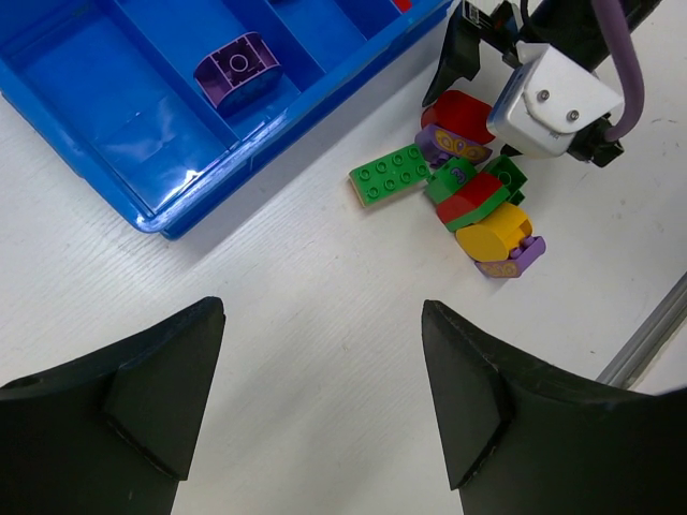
Operator: Is the separation between the green lego @ (501, 166) and the tool tip below 200 mm?
Robot: Nope
Operator: How far to go forward till I'm level with the blue tray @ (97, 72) (millimetres)? Leave out the unit.
Robot: 243
Operator: How much distance separates the camera from the small green studded plastic brick @ (394, 172) (millimetres)? Leave out the unit.
Robot: 353
Operator: Determine the axial distance between the fingertips and the red lego @ (458, 113). Give it in millimetres. Leave out the unit.
Robot: 250
Operator: Gripper needs to go left or right to reach the small green studded plastic brick @ (394, 172)?
Robot: right
Operator: Give me the side offset to the blue tray, measured from the fingertips. Give it in millimetres. Leave out the unit. Positive means right.
Robot: -186
